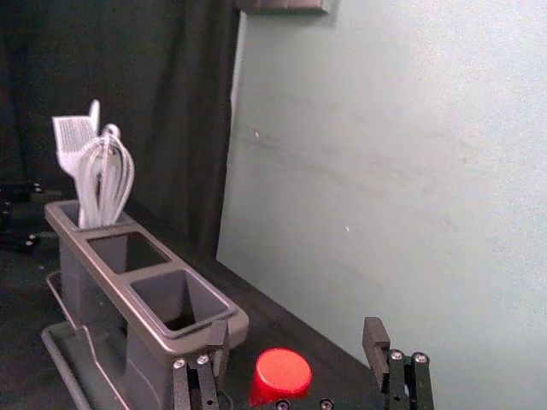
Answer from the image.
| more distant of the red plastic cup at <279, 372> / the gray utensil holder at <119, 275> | The gray utensil holder |
